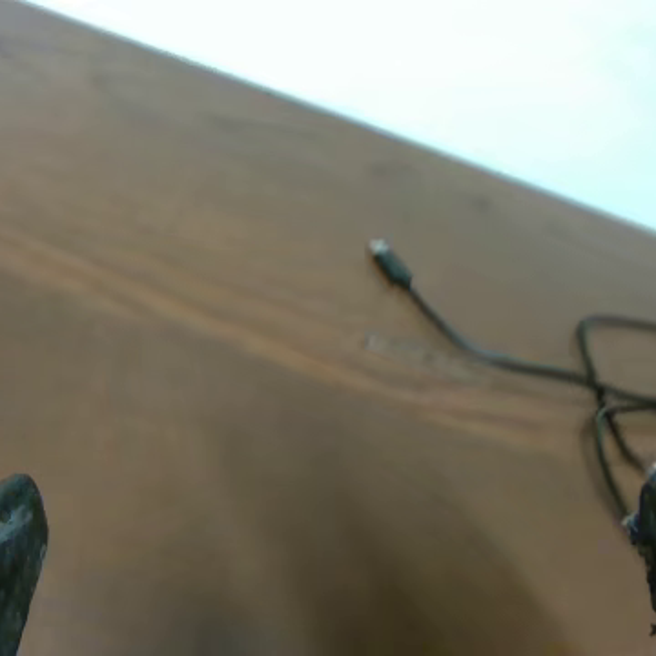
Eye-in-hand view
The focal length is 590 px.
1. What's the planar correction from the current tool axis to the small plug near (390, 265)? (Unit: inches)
Right 1.5in, down 2.1in.
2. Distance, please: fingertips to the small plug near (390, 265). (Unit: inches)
12.0in.
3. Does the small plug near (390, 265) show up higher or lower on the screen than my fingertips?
Higher.
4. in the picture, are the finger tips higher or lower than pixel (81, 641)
Higher.
